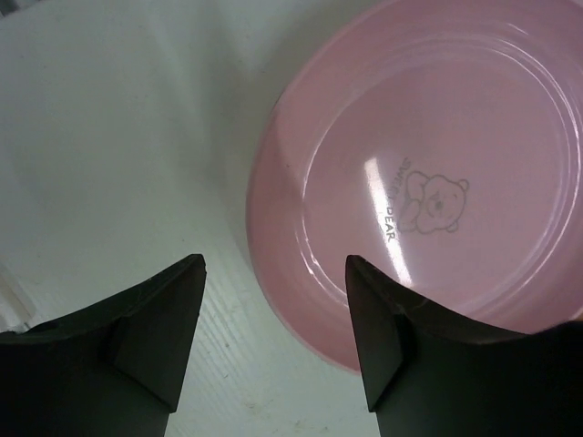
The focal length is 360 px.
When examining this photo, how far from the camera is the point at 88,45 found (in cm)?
15.6

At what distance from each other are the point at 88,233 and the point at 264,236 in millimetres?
92

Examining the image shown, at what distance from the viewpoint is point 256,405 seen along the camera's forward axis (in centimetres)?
22.8

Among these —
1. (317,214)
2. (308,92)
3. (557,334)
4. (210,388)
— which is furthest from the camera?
(210,388)

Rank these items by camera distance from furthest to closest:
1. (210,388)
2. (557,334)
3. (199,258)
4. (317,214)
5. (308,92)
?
(210,388), (317,214), (308,92), (199,258), (557,334)

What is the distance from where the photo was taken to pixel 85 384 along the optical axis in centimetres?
6.2

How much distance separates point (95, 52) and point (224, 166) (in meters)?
0.07

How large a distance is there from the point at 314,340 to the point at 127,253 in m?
0.11

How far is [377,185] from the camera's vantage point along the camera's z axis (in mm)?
185

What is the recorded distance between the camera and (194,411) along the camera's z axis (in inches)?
8.88

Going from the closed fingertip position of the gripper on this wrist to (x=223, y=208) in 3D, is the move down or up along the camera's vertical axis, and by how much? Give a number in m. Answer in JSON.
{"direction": "up", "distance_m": 0.024}

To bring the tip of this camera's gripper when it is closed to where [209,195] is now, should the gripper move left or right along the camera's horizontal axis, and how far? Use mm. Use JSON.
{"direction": "left", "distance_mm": 37}

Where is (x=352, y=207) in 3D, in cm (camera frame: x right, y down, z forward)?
(3.1, -0.9, 18.8)

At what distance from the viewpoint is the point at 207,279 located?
19.7 cm

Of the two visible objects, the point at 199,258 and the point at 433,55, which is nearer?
the point at 199,258

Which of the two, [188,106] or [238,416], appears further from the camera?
[238,416]

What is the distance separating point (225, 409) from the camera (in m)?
0.23

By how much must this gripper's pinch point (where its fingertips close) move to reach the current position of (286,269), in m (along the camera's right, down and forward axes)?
(0.002, 0.008, 0.040)

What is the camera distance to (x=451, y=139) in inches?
7.14

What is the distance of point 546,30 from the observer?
6.64 inches

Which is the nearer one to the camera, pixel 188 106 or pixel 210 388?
pixel 188 106

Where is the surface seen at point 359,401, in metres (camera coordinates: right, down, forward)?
(0.043, 0.118, 0.234)

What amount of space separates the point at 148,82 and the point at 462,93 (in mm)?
151

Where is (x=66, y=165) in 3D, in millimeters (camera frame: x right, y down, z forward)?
(-110, -28, 171)

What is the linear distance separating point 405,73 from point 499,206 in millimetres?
90

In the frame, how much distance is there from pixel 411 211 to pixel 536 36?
101 millimetres

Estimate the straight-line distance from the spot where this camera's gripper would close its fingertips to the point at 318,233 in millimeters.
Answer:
48
